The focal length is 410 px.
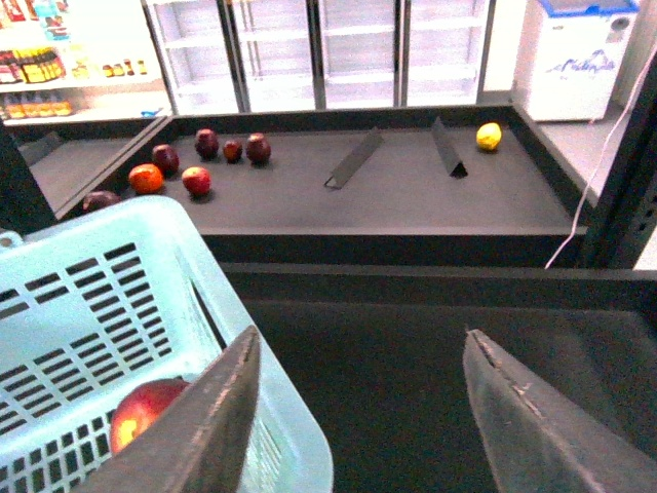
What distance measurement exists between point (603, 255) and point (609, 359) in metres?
0.178

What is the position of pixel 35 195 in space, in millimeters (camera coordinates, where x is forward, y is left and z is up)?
(741, 537, 102)

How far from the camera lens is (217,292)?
26.5cm

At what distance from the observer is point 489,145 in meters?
1.154

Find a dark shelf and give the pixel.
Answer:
[411, 381]

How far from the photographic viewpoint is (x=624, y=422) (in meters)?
0.510

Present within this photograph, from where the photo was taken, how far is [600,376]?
1.844ft

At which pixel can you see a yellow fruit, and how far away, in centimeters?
(490, 137), 114.4 centimeters

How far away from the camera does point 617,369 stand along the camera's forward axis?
22.39 inches

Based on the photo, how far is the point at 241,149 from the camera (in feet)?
3.994

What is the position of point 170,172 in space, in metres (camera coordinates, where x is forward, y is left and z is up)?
(1.161, 0.450, 0.227)

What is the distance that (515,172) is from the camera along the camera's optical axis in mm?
1044

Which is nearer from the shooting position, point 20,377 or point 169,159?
point 20,377

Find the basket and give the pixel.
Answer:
(114, 220)

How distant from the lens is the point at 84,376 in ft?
1.262

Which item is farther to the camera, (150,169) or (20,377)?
(150,169)

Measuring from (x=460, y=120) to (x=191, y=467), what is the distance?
138.7 centimetres

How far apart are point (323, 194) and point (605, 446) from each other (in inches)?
38.07

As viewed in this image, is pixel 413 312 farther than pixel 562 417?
Yes

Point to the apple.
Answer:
(145,412)

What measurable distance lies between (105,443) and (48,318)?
0.126 metres
